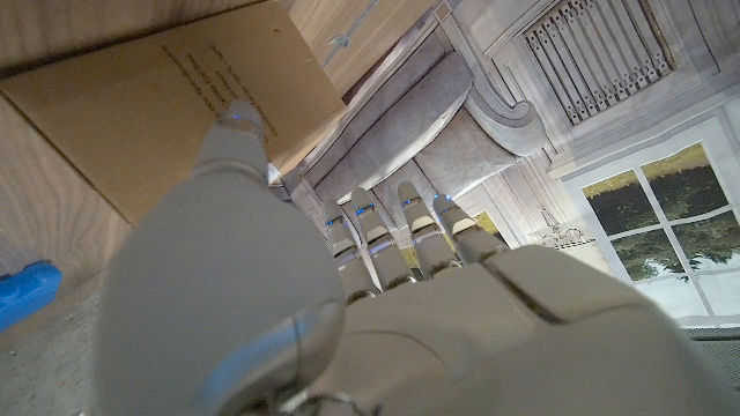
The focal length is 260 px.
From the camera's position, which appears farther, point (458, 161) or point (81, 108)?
point (458, 161)

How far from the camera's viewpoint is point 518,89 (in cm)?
51.7

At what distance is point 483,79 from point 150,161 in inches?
23.01

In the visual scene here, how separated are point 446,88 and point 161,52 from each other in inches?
21.66

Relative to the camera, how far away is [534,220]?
633mm

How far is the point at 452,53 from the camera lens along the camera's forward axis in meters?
0.54

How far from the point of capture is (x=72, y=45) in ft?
0.39

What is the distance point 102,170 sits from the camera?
122mm

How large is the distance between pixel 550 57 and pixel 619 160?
22.5 centimetres

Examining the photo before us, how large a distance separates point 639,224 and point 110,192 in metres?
0.79

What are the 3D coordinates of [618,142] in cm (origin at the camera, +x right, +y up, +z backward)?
(47.3, 12.7, -48.4)

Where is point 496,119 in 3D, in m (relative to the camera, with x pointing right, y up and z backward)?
(0.282, 0.193, -0.558)

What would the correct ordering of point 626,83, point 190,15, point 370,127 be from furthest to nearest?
point 370,127 > point 626,83 > point 190,15

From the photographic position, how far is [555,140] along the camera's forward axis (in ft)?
1.73

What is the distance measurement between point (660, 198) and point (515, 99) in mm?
319

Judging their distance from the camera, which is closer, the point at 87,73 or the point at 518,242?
the point at 87,73

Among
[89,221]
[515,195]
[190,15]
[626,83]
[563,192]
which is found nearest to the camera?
[190,15]

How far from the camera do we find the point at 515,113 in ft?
1.76

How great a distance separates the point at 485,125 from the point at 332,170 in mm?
478

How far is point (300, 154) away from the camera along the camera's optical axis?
216 millimetres

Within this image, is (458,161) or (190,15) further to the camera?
(458,161)

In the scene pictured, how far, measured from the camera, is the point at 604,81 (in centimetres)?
45.4

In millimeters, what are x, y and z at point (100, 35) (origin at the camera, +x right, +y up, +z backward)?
(-127, 79, -122)
